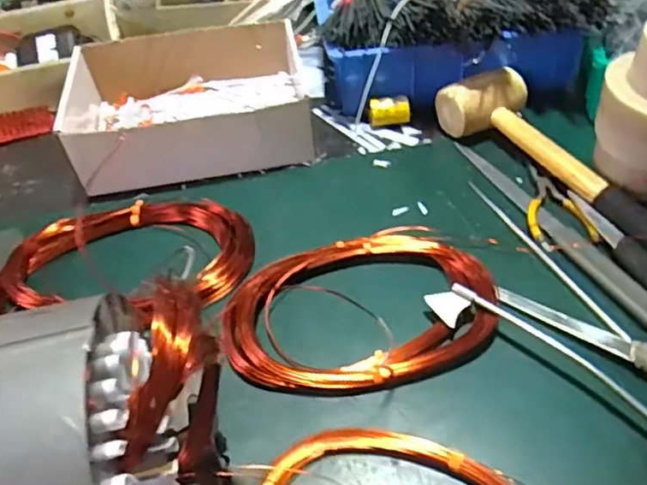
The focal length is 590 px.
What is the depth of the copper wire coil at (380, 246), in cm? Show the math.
Opposite edges: (221, 344), (495, 285)
True size ≈ 22.1 cm
Size in pixels = √((495 − 221)² + (344 − 285)²) = 280 px
Distance from the camera = focal length × true size / size in pixels = 590 × 22.1 / 280 = 46.6 cm
